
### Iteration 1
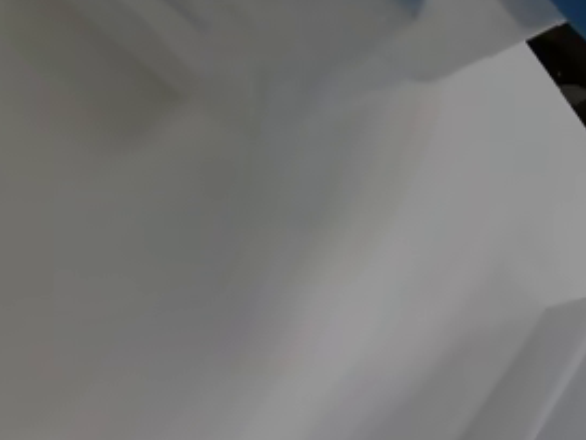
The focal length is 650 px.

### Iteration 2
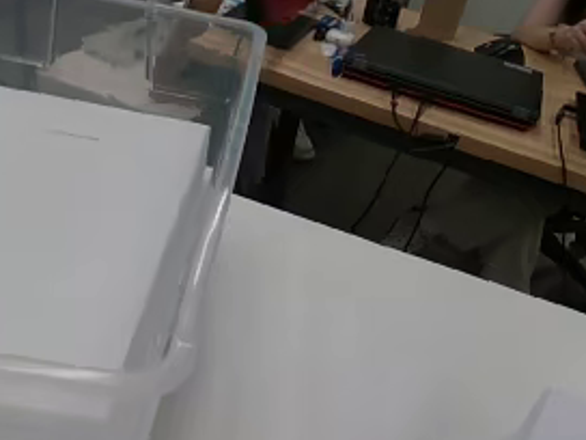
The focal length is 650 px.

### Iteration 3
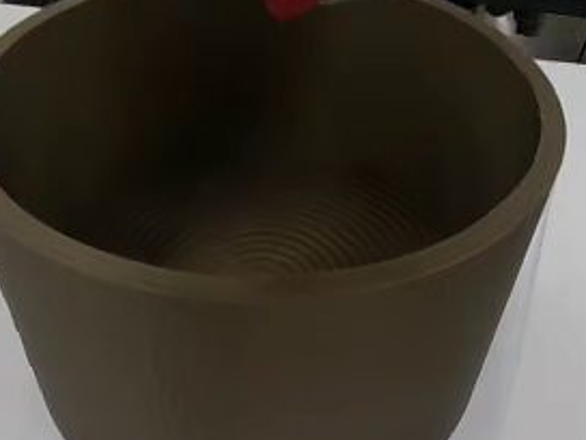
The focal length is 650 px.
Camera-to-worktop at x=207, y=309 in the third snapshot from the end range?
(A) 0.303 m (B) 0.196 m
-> A
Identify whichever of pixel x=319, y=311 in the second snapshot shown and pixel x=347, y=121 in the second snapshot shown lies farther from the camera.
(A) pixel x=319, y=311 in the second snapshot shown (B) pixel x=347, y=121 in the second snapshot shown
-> B
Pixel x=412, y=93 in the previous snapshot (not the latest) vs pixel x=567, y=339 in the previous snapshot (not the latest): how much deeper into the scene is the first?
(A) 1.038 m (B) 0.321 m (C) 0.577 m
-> C
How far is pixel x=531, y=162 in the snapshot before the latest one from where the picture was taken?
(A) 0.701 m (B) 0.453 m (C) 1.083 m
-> C
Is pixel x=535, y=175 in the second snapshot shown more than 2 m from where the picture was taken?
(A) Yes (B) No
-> B
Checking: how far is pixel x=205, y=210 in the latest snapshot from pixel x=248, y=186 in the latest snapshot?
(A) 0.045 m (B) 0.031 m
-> B
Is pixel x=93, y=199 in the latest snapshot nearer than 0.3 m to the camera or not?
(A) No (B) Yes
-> A
